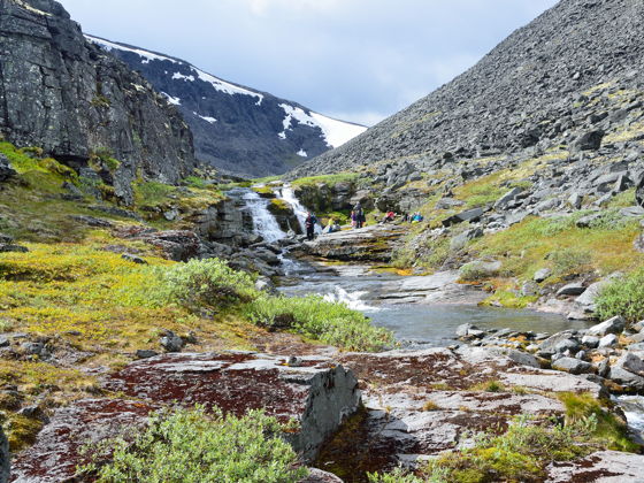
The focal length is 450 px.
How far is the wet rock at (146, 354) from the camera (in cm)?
656.6
